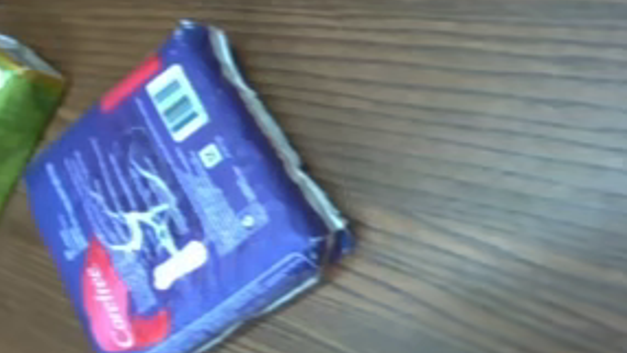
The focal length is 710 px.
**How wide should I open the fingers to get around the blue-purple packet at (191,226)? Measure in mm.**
Best guess: 123 mm.

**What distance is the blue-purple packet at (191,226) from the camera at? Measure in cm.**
It's roughly 31.0 cm from the lens.

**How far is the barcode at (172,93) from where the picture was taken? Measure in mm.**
Roughly 323 mm from the viewpoint.

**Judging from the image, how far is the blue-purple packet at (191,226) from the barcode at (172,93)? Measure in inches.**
About 2.4 in.

